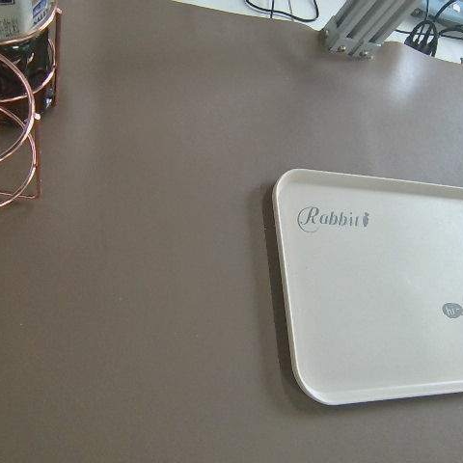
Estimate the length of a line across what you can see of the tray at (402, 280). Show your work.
Real size ≈ 22.2 cm
Opposite edges: (391, 180), (413, 396)
Apparent size = √((413 − 391)² + (396 − 180)²) = 217 px
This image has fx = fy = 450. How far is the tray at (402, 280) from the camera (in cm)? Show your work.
Distance from the camera = focal length × real size / apparent size = 450 × 22.2 / 217 = 46.0 cm
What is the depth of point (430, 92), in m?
0.58
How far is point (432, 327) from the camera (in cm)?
45.0
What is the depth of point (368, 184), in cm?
48.2
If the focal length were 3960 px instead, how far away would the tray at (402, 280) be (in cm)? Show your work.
Distance from the camera = focal length × real size / apparent size = 3960 × 22.2 / 217 = 405.1 cm
